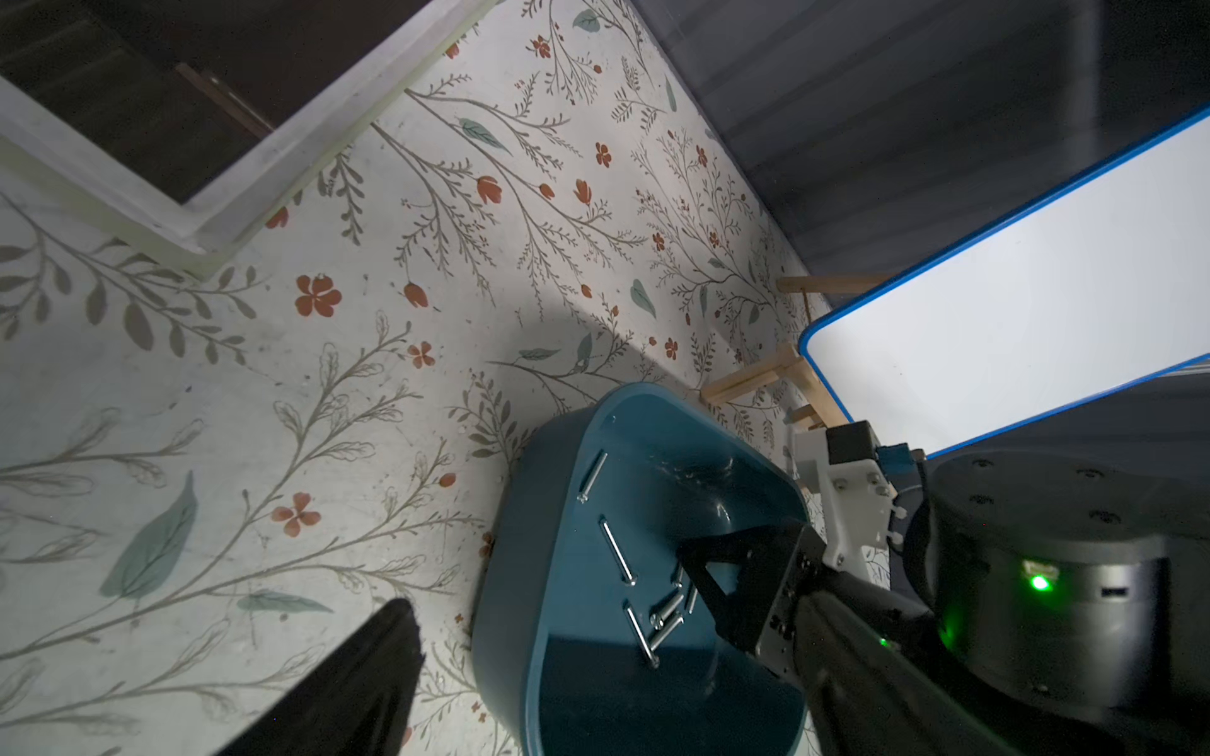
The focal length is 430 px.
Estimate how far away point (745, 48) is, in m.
0.39
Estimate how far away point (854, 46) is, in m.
0.37
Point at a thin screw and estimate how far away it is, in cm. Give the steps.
Pixel: (628, 576)
Edge pixels: (600, 519), (632, 585)
Apparent size = sqrt((632 - 600)^2 + (585 - 519)^2) = 73 px
Physical size: about 4.5 cm
Depth = focal length * physical size / apparent size = 430 * 4.5 / 73 = 26.5 cm
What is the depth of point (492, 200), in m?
0.23
